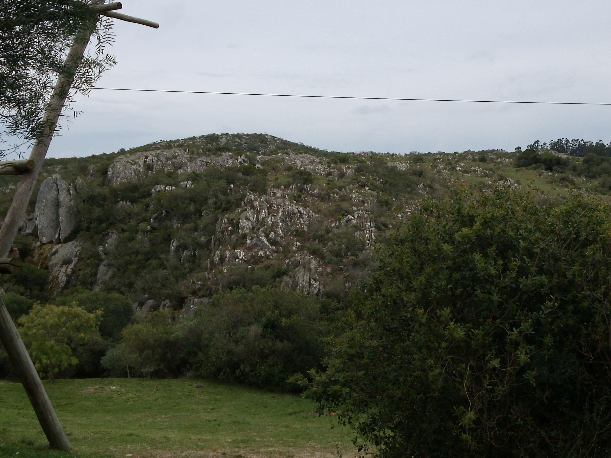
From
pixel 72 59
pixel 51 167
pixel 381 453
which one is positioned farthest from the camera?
pixel 51 167

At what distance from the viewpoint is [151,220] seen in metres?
62.5

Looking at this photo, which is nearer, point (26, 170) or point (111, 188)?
point (26, 170)

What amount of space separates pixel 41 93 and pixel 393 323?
6129 mm

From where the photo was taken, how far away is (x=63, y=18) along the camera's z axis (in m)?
7.77

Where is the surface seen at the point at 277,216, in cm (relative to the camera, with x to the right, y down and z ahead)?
(-249, -118, 5848)

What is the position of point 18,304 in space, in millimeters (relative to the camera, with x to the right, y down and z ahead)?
(-18558, 5005, 43530)

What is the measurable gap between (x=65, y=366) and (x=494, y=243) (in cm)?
2620

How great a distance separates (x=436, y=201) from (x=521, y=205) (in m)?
1.74

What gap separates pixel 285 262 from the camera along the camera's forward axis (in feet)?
168

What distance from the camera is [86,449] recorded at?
47.6ft

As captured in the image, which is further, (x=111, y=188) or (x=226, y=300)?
(x=111, y=188)

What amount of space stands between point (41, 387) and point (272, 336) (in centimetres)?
2195

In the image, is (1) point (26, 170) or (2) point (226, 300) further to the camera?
(2) point (226, 300)

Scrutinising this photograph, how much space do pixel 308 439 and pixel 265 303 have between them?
16.2 meters

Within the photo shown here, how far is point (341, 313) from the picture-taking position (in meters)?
11.8

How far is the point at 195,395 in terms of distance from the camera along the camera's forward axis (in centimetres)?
2958

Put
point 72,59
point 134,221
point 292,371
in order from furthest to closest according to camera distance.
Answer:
1. point 134,221
2. point 292,371
3. point 72,59

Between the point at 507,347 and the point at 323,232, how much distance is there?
154ft

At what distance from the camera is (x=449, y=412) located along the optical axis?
9.62m

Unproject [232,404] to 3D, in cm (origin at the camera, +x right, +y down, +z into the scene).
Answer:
(-318, 781, 2809)

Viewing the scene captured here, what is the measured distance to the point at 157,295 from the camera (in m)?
52.2

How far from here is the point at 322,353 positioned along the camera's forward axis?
33.7 m
